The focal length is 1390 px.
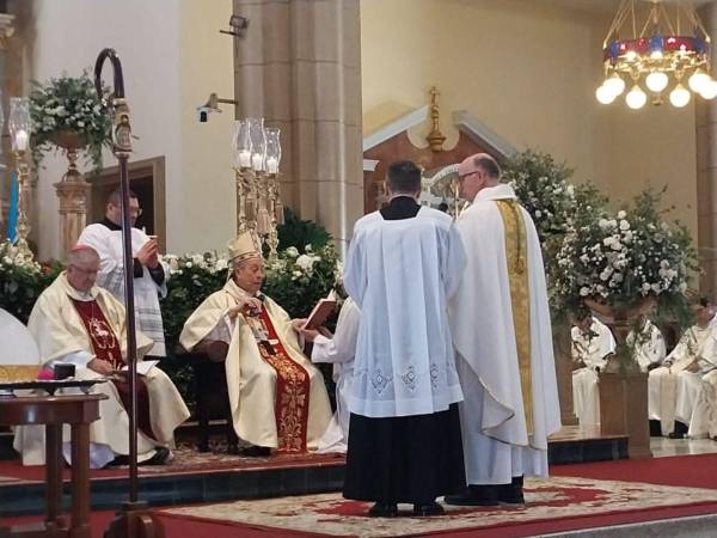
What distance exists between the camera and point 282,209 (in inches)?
445

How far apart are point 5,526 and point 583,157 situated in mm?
15362

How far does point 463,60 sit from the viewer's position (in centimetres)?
1881

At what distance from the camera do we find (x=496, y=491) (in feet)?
21.7

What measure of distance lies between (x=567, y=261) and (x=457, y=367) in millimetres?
3481

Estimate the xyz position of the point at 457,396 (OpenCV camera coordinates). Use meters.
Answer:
(0.44, 0.57, 6.26)

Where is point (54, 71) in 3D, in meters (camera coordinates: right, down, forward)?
(-3.80, -2.47, 17.34)

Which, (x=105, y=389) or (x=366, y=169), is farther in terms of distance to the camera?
(x=366, y=169)

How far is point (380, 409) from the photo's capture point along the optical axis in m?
6.17

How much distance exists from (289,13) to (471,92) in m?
6.73

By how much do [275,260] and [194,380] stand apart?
3.96ft

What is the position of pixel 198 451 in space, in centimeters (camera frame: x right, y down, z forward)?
(-101, 116, 880)

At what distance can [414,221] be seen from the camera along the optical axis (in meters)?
6.37

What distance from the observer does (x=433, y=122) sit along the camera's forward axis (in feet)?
58.4

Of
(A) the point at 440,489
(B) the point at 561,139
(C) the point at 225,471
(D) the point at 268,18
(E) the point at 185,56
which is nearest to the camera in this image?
(A) the point at 440,489

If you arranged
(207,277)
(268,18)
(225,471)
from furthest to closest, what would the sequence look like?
(268,18), (207,277), (225,471)

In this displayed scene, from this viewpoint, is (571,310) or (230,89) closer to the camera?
(571,310)

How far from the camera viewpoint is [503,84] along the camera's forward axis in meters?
19.2

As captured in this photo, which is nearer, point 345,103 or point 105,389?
point 105,389

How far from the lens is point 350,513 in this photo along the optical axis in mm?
6426

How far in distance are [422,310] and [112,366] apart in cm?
261

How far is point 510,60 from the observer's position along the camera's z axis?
63.5 ft

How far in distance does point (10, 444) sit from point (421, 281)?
128 inches
